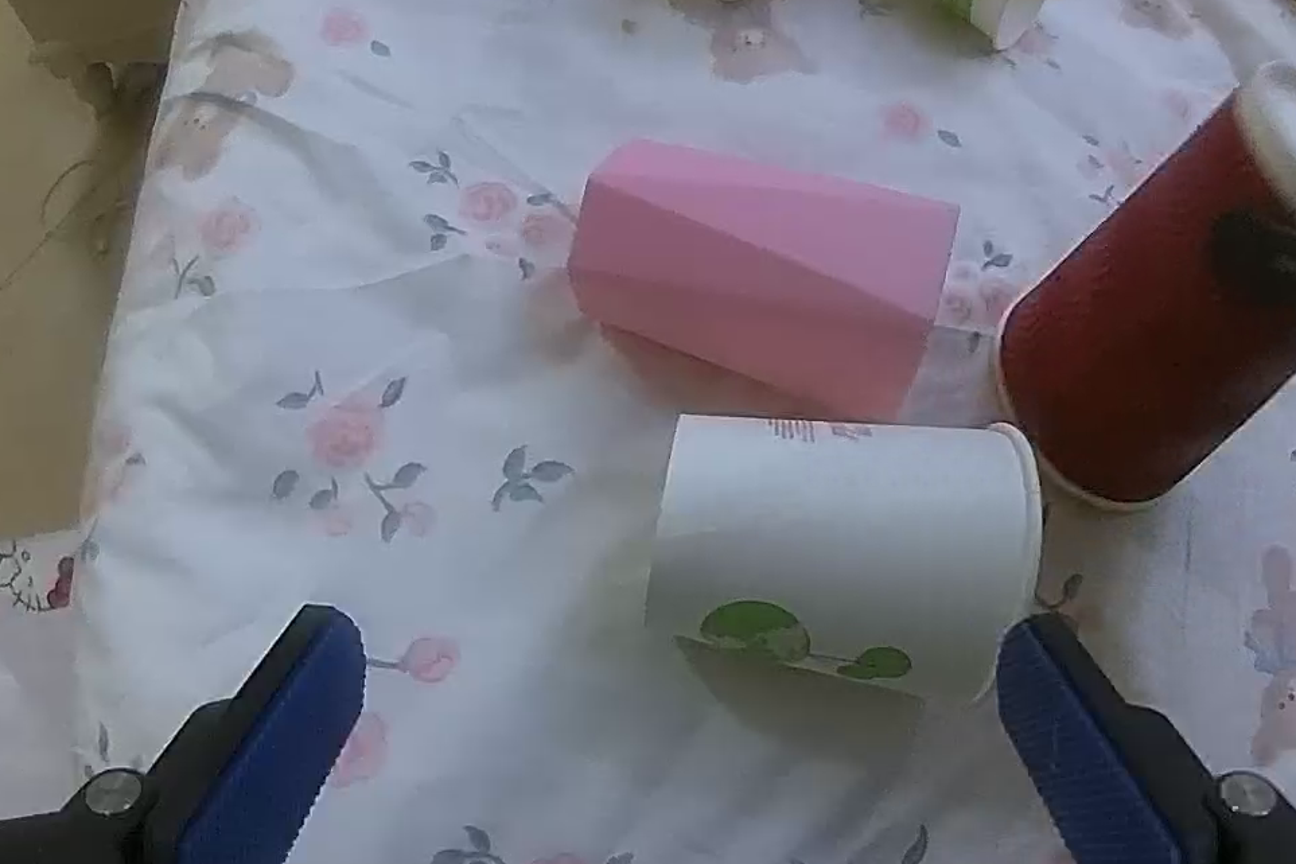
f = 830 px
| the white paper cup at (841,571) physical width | 6 centimeters. |
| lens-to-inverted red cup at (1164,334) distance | 19 centimeters. |
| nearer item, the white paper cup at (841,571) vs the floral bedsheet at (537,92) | The white paper cup. |
